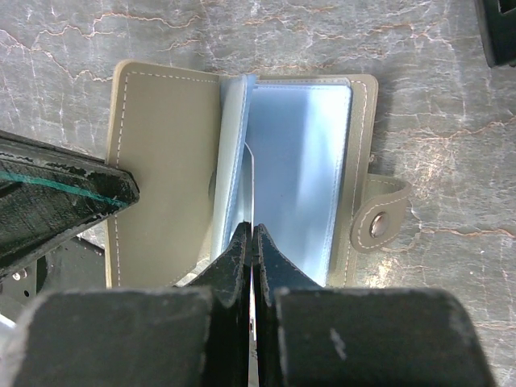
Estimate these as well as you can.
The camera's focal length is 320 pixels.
<question>Right or left: which way to slide the gripper toward the grey-tan card holder at <167, 139>?</question>
<answer>I'd say left.</answer>
